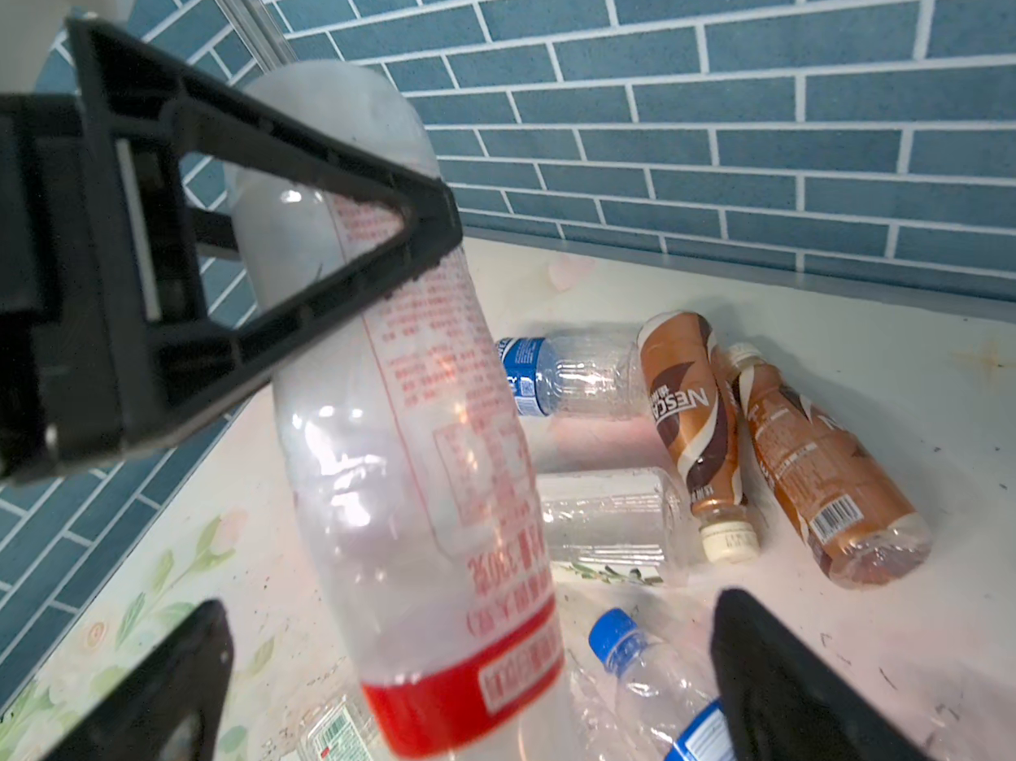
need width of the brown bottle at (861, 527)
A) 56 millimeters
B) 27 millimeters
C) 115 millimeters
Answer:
A)
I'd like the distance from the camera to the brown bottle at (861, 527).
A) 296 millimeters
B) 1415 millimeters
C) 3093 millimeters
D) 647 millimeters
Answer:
A)
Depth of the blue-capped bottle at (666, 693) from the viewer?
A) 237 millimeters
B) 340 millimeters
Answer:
B)
